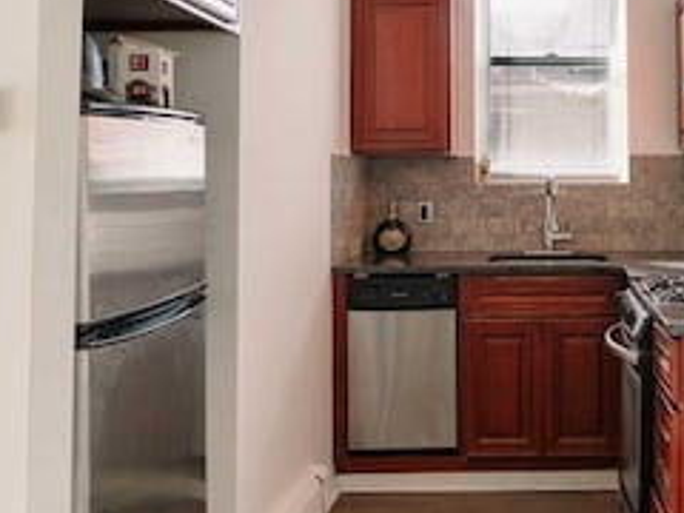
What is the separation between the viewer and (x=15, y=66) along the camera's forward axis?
5.50 feet

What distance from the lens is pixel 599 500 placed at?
13.0 ft

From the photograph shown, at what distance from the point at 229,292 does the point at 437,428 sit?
1579 millimetres

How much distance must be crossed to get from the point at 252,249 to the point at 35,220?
4.63 ft

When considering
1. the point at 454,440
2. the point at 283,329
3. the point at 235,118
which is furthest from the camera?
the point at 454,440

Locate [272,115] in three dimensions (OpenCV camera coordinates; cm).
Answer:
(-23, -50, 328)

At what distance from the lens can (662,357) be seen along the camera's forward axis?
259 cm

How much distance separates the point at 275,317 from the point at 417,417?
1.13 meters

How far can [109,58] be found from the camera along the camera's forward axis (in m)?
2.47

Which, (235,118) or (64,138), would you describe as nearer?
(64,138)

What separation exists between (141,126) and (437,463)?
8.30 feet

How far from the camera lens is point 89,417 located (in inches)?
83.5

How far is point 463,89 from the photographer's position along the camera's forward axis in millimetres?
4621

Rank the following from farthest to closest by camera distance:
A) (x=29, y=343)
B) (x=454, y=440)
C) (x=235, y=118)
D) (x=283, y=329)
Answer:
(x=454, y=440) → (x=283, y=329) → (x=235, y=118) → (x=29, y=343)

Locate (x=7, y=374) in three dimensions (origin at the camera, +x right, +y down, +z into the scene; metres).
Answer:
(-0.54, 0.18, 1.73)

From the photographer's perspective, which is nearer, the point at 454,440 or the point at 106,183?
the point at 106,183

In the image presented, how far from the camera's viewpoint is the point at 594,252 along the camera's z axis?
4497 millimetres

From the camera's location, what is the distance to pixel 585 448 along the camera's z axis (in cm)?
408

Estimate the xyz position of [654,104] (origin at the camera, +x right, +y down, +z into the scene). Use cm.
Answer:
(159, -77, 440)

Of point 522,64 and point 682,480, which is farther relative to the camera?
point 522,64

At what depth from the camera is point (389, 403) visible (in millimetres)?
4241

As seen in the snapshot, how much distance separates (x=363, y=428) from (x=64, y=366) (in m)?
2.60

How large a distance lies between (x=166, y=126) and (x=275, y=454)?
4.91 feet
